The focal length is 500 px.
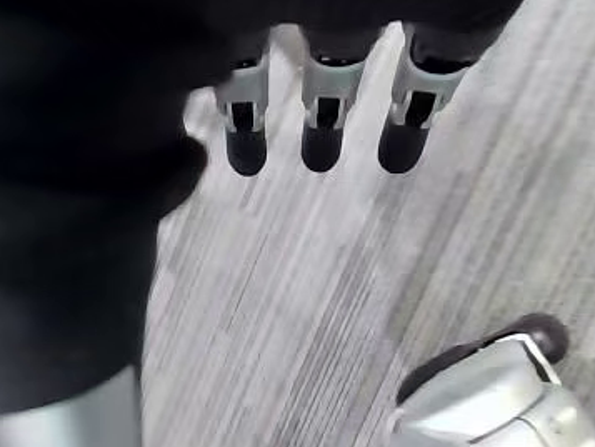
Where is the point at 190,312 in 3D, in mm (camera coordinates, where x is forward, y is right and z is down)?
(679, -148, 123)

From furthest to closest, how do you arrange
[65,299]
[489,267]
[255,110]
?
[489,267] → [255,110] → [65,299]

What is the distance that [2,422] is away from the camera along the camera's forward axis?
71 mm

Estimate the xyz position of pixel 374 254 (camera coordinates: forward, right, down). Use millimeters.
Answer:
(620, 90, 38)

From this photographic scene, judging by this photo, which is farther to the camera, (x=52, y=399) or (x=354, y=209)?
(x=354, y=209)

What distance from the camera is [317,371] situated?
61.7 cm

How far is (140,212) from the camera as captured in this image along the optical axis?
0.066 m

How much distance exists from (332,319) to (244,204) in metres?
0.193

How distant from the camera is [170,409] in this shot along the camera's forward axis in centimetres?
66.8

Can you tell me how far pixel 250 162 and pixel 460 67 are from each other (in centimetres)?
8.8

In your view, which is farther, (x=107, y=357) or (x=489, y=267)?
(x=489, y=267)

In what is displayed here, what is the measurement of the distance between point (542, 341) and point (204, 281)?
1.332 feet

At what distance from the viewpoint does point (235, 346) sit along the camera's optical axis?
65.3 centimetres

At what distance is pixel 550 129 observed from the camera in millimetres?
585

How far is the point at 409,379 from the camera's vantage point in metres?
0.584

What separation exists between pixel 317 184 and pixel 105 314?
589mm

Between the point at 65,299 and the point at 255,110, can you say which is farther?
the point at 255,110

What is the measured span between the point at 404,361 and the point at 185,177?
562 millimetres

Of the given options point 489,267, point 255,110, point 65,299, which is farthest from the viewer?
point 489,267

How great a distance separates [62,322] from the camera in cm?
6.6

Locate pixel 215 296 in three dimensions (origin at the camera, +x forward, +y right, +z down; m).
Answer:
(0.672, -0.112, 0.098)

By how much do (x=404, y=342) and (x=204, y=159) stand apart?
555mm

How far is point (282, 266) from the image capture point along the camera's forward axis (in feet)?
2.132
